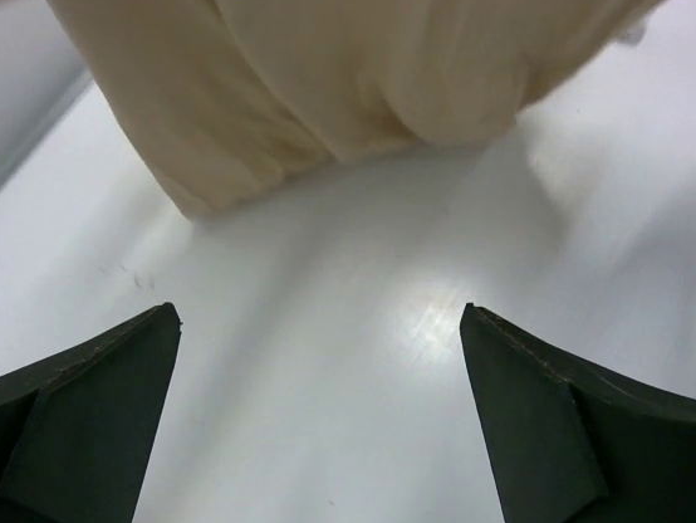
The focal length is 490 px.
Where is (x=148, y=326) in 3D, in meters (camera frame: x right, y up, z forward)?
(-0.052, -0.017, 0.128)

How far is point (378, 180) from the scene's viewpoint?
1.558 feet

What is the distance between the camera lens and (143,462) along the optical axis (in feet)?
0.412

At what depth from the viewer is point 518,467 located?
106mm

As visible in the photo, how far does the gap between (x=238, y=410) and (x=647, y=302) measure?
356mm

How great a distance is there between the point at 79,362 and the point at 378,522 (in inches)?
13.82

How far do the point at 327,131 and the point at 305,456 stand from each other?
0.886 feet

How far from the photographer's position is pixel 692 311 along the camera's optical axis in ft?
1.303

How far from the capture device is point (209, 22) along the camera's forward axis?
0.308 meters

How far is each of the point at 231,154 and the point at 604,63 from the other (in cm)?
36.8

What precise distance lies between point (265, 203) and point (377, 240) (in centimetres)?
11.7

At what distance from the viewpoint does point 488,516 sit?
1.233 feet

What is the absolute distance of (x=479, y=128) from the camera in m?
0.421

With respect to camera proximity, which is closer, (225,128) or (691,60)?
(225,128)

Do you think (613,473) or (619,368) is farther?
(619,368)

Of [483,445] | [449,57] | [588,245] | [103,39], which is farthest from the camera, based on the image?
[588,245]

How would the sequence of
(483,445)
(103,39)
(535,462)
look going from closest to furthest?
(535,462) < (103,39) < (483,445)

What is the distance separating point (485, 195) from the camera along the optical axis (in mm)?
454

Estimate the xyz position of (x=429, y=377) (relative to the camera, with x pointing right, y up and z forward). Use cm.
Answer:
(6.7, -9.7, 41.3)

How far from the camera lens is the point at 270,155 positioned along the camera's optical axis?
437 mm

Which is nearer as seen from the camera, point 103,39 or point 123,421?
point 123,421

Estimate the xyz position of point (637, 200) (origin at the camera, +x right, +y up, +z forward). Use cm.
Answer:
(25.4, 5.3, 43.1)

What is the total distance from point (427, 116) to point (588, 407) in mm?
352
